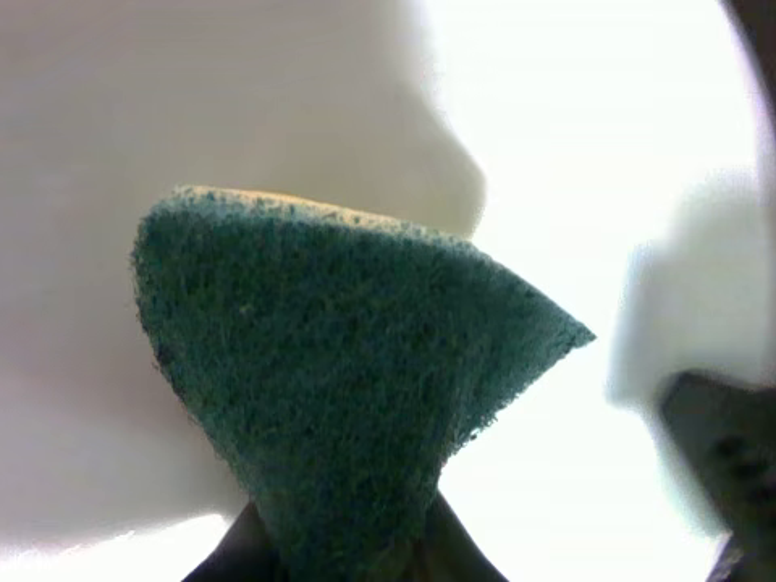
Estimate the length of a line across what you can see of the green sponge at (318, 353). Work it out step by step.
Real size: about 4.8 cm
Edge pixels: (150, 214), (446, 459)
Size in pixels = sqrt((446 - 150)^2 + (459 - 214)^2) = 384 px
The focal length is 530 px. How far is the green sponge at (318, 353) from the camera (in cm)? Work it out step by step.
Depth = focal length * real size / size in pixels = 530 * 4.8 / 384 = 6.6 cm
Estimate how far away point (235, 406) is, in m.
0.065
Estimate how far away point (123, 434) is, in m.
0.080
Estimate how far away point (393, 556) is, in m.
0.064
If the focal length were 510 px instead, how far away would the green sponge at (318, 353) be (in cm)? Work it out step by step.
Depth = focal length * real size / size in pixels = 510 * 4.8 / 384 = 6.4 cm
